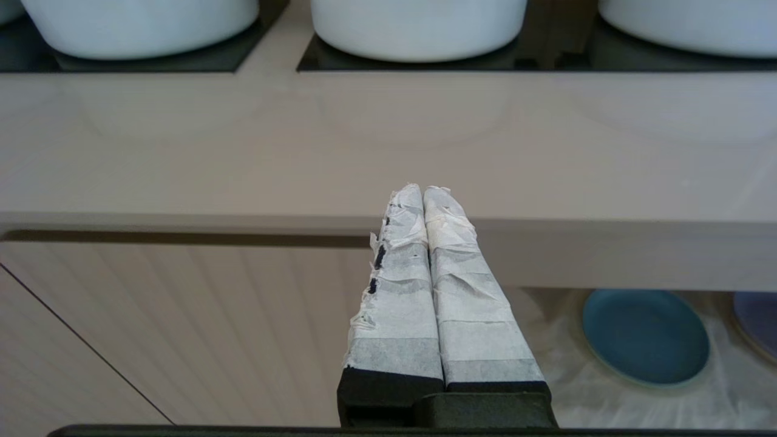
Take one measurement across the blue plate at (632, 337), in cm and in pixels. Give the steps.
Actual span: about 18.7 cm
Edges: (586, 337), (708, 337)
Span in the image = 708 - 586 = 122 px
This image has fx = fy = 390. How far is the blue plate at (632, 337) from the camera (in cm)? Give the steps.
Distance from the camera = focal length * actual span / span in the image = 390 * 18.7 / 122 = 59.8 cm
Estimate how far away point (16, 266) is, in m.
0.316
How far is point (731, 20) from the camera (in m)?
0.463
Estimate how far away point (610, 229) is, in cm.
29.5
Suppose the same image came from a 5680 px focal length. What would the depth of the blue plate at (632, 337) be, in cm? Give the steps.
Distance from the camera = focal length * actual span / span in the image = 5680 * 18.7 / 122 = 870.6 cm
